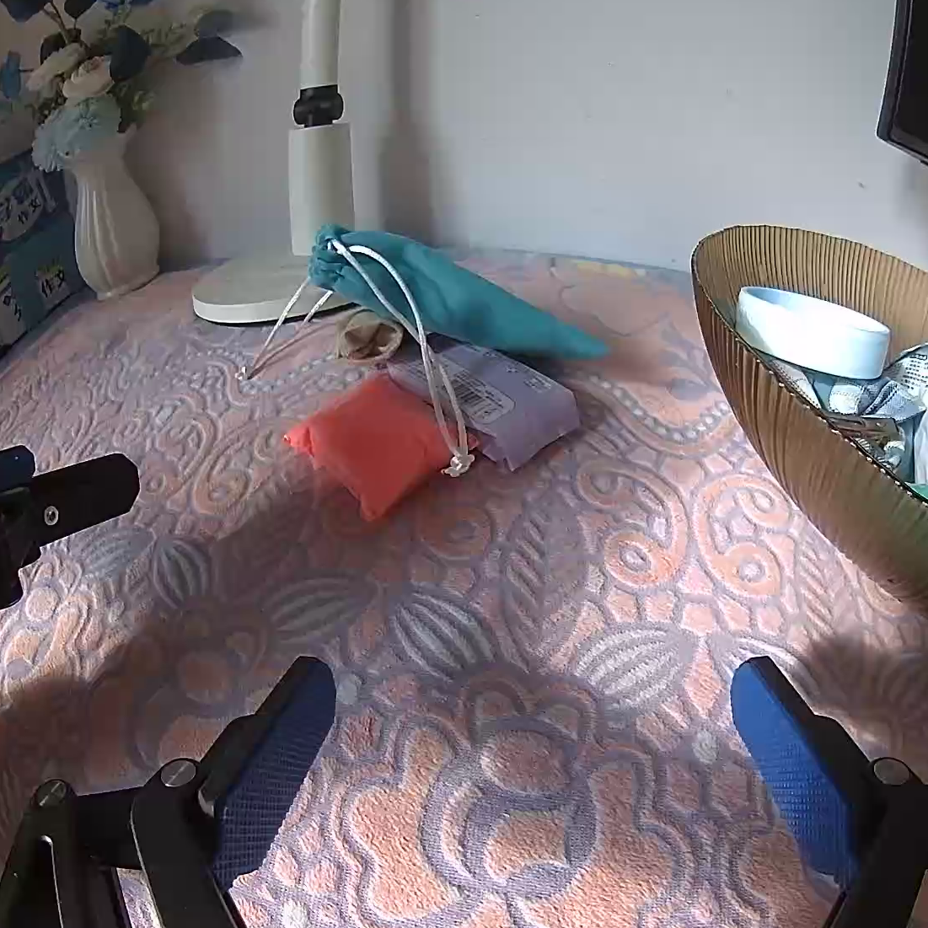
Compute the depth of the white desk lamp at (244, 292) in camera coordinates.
0.272 m.

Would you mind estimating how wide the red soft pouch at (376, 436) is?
0.043 m.

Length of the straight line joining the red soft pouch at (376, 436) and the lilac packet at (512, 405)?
0.051 m.

